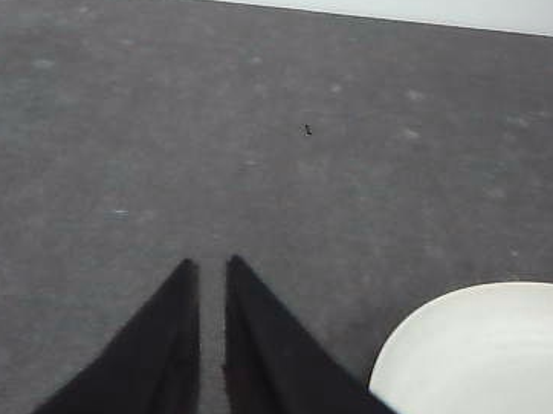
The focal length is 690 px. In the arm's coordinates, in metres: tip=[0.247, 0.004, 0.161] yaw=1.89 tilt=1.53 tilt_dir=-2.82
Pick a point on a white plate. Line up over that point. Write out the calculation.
White plate: pixel (546, 379)
Going straight down, the gripper lands: below the image
Error right in the image: about 0.158 m
Error up in the image: about 0.136 m
Image right, in the arm's axes = (cos(yaw), sin(yaw)) = (cos(1.89), sin(1.89)) = (-0.314, 0.949)
Image up, in the arm's axes = (-sin(yaw), cos(yaw)) = (-0.949, -0.314)
Move = error right * image right + error up * image up = 0.158 * (-0.314, 0.949) + 0.136 * (-0.949, -0.314) = (-0.179, 0.107) m
Target = tip + move = (0.247, 0.004) + (-0.179, 0.107) = (0.068, 0.111) m
Distance to move = sqrt((-0.179)^2 + 0.107^2) = 0.209 m
Already lined up (within 0.02 m)? 0.209 >= 0.02, so no
